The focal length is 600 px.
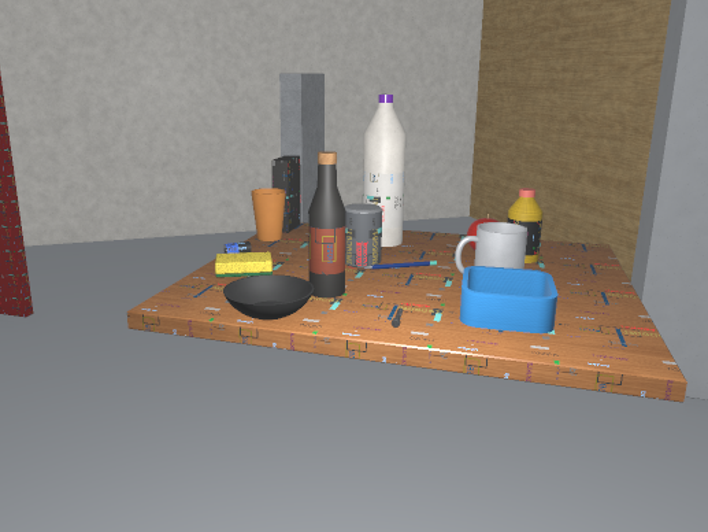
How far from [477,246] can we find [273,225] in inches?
18.60

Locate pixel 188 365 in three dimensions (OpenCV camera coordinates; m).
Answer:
(-0.705, 0.421, 2.558)

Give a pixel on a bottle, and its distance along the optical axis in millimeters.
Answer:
(385, 169), 1228 millimeters

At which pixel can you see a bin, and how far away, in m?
[508, 306], 0.856 m

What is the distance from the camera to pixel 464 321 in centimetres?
88.5

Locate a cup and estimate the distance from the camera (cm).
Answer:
(269, 213), 128.2 cm

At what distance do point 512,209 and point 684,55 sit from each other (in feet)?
4.392

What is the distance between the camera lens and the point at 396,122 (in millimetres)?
1220

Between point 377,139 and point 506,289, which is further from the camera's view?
point 377,139

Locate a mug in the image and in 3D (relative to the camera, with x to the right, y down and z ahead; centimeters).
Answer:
[496,246], at (23.1, -3.3, 98.9)

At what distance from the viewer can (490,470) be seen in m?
1.924

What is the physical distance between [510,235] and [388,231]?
1.114 ft

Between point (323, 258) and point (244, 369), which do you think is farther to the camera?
point (244, 369)

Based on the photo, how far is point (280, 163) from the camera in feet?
4.382

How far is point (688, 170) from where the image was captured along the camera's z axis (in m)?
2.156

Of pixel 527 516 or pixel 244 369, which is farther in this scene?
pixel 244 369

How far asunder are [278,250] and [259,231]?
9.2cm

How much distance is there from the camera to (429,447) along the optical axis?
203.4cm

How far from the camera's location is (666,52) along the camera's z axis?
223.3cm

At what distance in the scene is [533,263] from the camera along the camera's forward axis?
1177 mm

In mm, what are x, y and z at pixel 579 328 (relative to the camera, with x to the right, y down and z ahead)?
(322, 89, 879)
